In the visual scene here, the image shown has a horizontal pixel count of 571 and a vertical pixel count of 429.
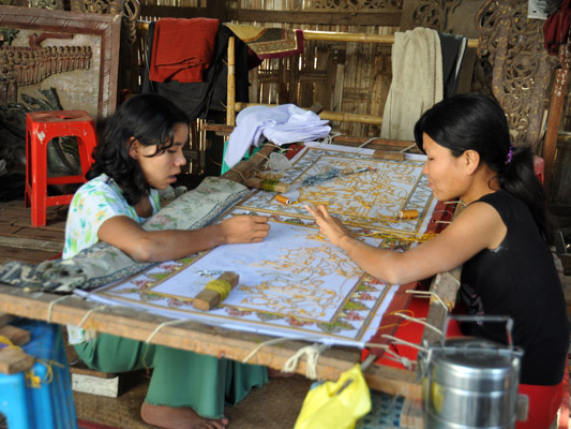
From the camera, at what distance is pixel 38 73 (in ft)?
19.2

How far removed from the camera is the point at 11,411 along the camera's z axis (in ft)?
5.21

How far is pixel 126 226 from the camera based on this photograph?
82.1 inches

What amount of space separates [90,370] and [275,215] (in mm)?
1068

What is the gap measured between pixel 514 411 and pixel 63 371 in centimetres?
123

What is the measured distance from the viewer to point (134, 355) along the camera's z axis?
7.70 feet

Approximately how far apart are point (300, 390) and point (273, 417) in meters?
0.25

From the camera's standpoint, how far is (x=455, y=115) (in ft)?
7.04

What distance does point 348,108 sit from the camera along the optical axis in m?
7.06

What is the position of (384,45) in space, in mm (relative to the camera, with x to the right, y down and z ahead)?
(1100, -1883, 6741)

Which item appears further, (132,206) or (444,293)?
(132,206)

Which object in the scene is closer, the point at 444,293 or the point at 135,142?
the point at 444,293

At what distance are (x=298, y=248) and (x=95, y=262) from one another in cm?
78

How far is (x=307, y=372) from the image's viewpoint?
1.48 metres

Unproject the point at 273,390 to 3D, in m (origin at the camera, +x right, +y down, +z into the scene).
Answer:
(-0.05, 0.80, 2.75)

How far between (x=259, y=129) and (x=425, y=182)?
1.13m

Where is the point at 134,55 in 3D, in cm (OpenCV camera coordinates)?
(-159, -167, 640)

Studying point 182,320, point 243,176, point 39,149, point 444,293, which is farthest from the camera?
point 39,149

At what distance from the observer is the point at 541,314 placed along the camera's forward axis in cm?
210

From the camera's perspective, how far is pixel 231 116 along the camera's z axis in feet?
17.3

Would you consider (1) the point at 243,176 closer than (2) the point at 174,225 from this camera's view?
No

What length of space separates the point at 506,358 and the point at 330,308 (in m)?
0.61

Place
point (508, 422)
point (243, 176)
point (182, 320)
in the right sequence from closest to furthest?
point (508, 422) → point (182, 320) → point (243, 176)
